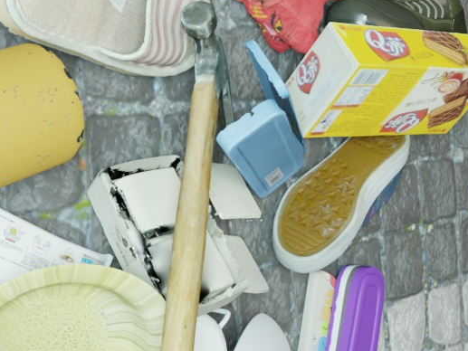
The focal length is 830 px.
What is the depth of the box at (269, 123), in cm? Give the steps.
Edge pixels: (250, 40), (263, 197)
True span across the view ~ 14.7 cm
Span in the image = sqrt((263 - 250)**2 + (197 - 40)**2) = 158 px
Depth = focal length * true span / span in the image = 830 * 14.7 / 158 = 77.2 cm
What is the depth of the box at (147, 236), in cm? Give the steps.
Edge pixels: (93, 209), (260, 210)
True span across the view ~ 15.0 cm
Span in the image = sqrt((260 - 93)**2 + (210 - 209)**2) = 167 px
Depth = focal length * true span / span in the image = 830 * 15.0 / 167 = 74.6 cm
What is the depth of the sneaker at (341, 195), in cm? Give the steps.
Edge pixels: (407, 135), (294, 272)
True span across the view ~ 19.5 cm
Span in the image = sqrt((407 - 294)**2 + (272 - 135)**2) = 178 px
Depth = focal length * true span / span in the image = 830 * 19.5 / 178 = 90.9 cm
